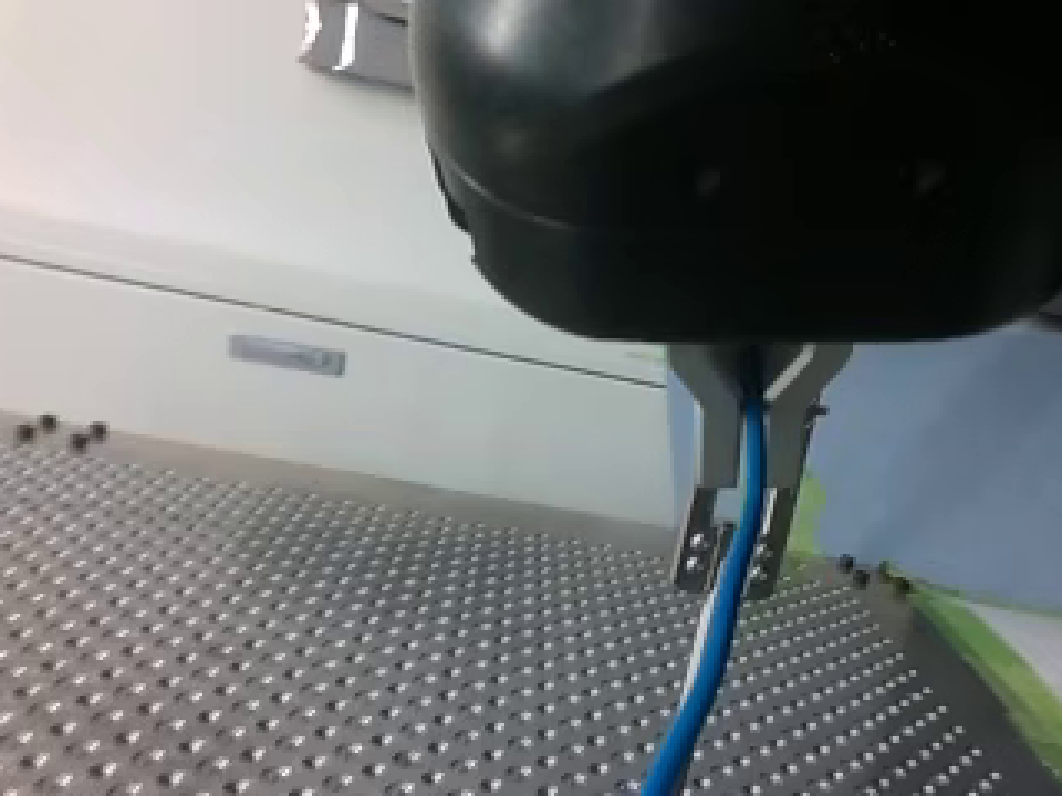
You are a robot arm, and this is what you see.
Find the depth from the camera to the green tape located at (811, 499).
The depth is 72.2 cm.

